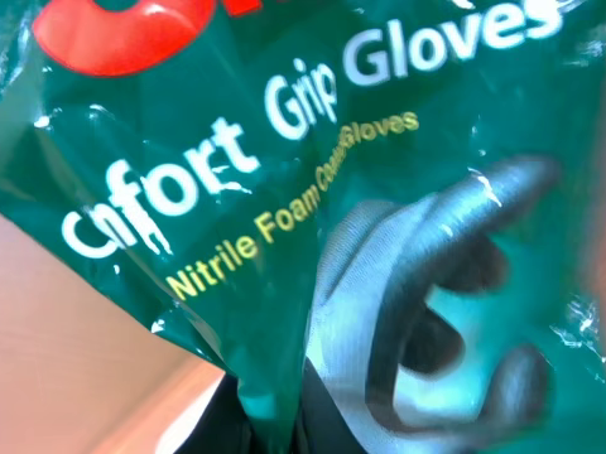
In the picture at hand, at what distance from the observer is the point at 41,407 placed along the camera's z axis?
0.262 m

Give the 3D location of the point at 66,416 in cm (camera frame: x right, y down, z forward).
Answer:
(-16.8, 13.5, 27.7)

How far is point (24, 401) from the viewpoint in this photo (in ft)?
0.829

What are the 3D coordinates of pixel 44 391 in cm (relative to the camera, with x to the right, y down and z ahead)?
(-17.0, 10.9, 25.7)

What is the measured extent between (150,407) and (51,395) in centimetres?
7.4

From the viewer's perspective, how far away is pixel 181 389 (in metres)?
0.301

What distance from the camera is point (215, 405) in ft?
0.222

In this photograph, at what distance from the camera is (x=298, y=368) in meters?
0.074

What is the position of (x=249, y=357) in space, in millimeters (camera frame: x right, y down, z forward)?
(-10, 23, 72)

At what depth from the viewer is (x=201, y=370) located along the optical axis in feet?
0.982

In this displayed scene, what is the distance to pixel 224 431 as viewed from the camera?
0.060m

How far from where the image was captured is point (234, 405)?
68 mm

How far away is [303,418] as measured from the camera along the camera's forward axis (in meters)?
0.066
